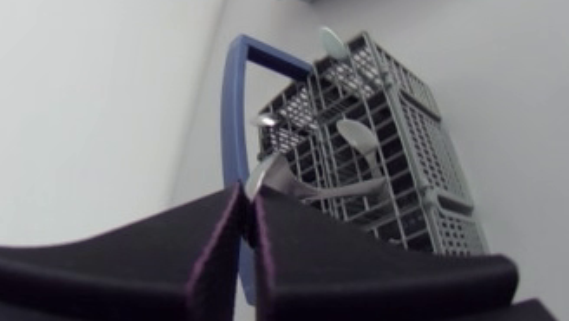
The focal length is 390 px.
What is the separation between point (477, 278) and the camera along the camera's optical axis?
0.144 ft

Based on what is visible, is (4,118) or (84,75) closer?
(4,118)

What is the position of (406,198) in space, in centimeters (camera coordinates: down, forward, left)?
(2.8, 25.8, -8.2)

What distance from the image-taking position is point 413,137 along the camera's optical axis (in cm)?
29.5

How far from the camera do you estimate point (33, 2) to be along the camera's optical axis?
56.3cm

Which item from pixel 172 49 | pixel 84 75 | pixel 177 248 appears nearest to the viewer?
pixel 177 248

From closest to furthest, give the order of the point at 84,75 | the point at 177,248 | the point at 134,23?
the point at 177,248, the point at 84,75, the point at 134,23

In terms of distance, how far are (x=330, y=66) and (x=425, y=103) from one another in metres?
0.10

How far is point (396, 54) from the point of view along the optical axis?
1.455ft

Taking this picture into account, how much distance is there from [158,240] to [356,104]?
26.5 centimetres

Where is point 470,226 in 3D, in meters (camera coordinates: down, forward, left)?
(0.059, 0.298, -0.153)

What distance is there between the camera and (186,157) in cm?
75.6

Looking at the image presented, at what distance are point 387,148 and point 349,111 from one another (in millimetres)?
50

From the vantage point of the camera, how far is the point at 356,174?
0.29 meters

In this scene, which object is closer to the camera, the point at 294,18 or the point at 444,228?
the point at 444,228

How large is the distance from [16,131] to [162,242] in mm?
664

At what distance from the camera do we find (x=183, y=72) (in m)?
0.78

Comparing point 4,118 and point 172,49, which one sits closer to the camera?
point 4,118

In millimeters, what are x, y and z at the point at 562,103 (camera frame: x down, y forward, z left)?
(-38, 284, -249)

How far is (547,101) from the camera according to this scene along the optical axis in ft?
0.97

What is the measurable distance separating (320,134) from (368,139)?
57 mm

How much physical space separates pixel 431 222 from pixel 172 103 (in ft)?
2.09

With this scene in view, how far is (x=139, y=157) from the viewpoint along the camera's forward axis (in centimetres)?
72.2
